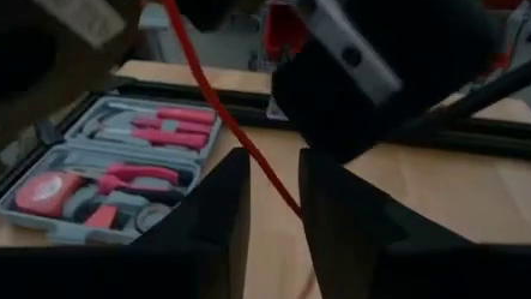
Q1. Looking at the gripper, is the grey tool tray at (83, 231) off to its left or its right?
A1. left

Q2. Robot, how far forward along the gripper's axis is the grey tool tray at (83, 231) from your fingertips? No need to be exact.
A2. 0.22 m

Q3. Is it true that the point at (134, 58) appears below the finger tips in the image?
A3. no

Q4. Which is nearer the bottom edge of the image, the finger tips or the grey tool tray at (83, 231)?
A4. the grey tool tray at (83, 231)

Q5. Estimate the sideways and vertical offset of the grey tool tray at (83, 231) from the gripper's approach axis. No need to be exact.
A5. left: 0.17 m, down: 0.20 m

